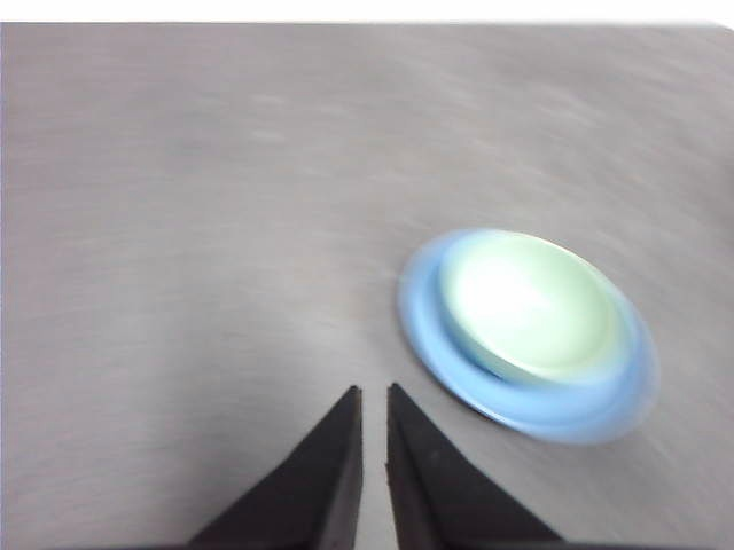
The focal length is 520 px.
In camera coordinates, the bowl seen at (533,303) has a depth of 0.449 m.
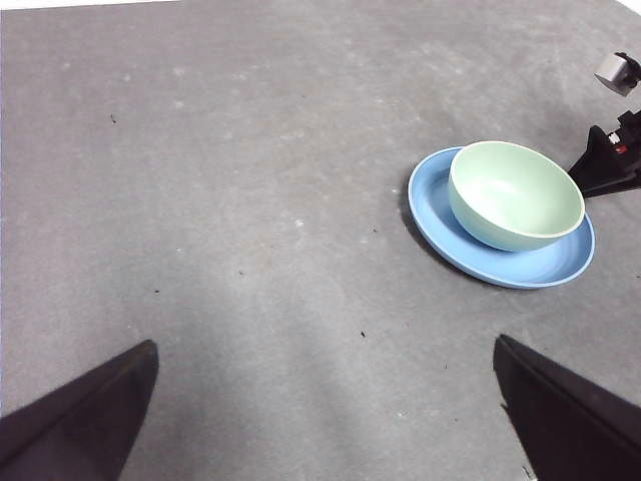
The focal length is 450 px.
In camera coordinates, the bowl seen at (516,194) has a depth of 0.519 m.
